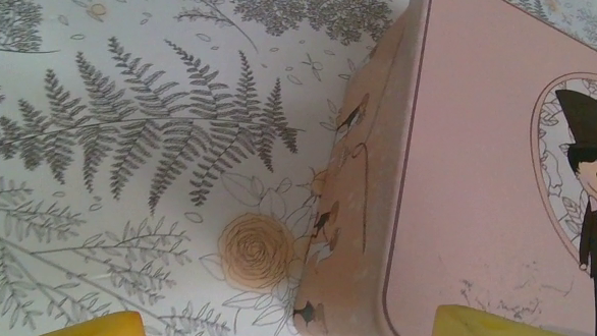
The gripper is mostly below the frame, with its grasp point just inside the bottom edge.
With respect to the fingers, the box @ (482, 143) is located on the right.
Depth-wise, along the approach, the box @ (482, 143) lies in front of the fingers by 0.081 m.
